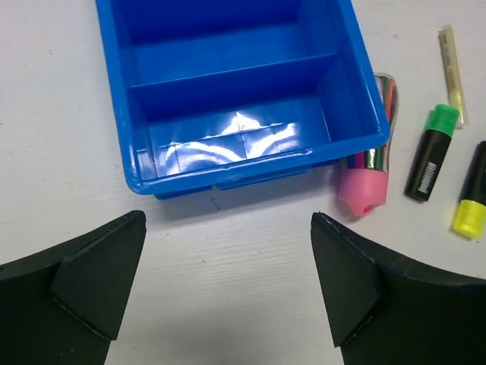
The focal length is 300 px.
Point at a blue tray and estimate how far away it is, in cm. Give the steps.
Position in the image: (121, 114)
Opposite edges: (113, 102), (369, 60)
Size in the image = sqrt((369 - 113)**2 + (102 - 60)**2) = 259 px
Real size ~ 20.0 cm
Distance = focal length * real size / size in the image = 300 * 20.0 / 259 = 23.2 cm
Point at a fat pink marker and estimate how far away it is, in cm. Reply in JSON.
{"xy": [368, 171], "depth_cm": 26.6}
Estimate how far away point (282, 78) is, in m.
0.274
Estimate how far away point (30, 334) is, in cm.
7.0
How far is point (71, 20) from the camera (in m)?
0.305
